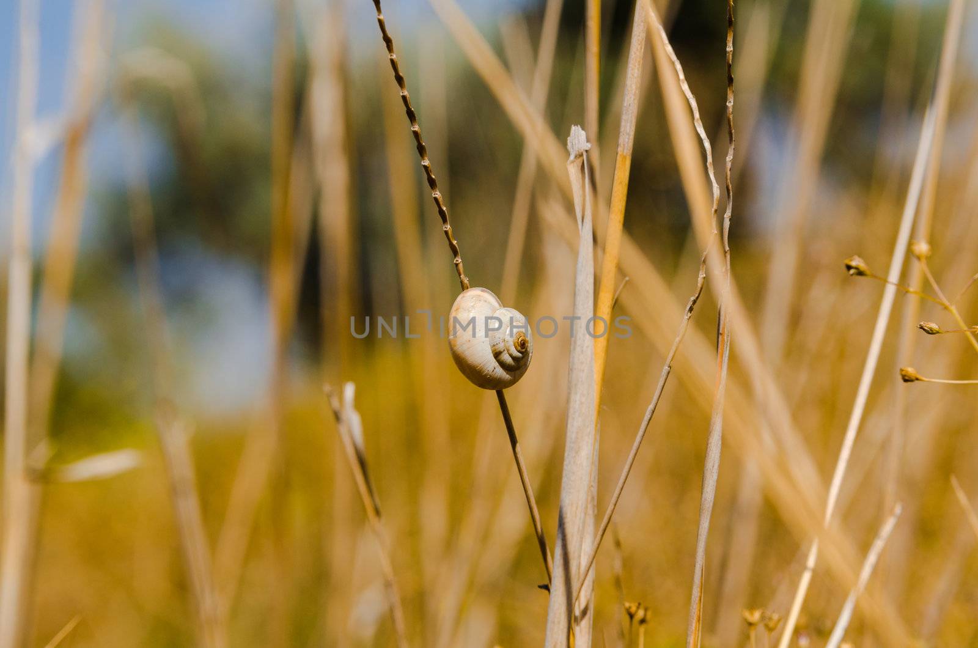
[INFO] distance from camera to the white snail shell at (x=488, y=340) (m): 0.12
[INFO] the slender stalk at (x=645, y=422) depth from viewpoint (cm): 10
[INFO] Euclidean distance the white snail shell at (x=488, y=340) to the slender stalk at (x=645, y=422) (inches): 1
